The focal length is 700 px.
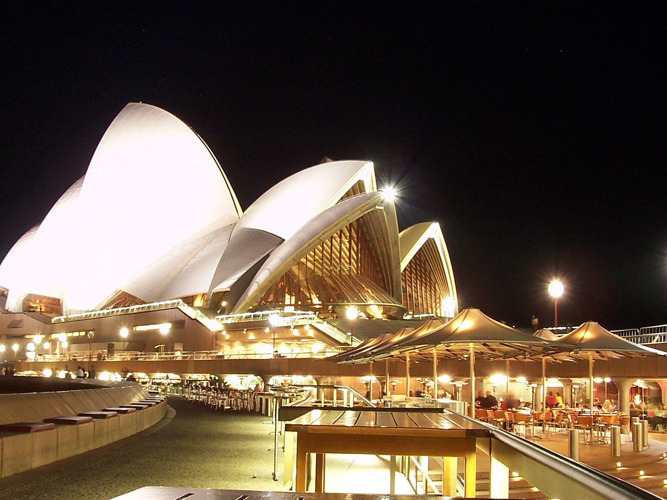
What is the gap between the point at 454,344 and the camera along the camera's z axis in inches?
510

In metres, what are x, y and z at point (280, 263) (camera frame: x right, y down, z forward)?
(-3.23, 0.80, 42.00)

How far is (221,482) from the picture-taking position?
24.7 feet

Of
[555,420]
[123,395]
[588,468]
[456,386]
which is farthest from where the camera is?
[456,386]

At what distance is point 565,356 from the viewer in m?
16.9

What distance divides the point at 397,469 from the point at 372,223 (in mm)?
40885

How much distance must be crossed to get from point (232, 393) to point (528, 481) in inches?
835

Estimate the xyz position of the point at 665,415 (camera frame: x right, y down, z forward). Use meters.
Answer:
(10.34, 5.17, 22.54)

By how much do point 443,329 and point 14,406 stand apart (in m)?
7.52

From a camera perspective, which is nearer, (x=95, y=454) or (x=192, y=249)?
(x=95, y=454)

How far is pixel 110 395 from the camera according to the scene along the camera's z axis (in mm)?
13319

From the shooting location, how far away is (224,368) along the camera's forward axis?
34.9 metres

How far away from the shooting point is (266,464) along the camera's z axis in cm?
920

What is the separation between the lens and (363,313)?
150 ft

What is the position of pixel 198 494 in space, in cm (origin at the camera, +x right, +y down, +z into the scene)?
(-38, 68, 192)

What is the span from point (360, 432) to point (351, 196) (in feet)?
145

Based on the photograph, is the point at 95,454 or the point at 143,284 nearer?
the point at 95,454

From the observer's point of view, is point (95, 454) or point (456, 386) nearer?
point (95, 454)

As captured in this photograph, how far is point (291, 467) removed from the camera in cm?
716

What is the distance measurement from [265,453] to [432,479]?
3147mm

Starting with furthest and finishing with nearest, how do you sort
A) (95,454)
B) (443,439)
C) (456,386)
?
(456,386), (95,454), (443,439)

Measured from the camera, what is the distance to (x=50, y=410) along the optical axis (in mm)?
9408

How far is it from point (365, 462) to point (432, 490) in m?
3.09
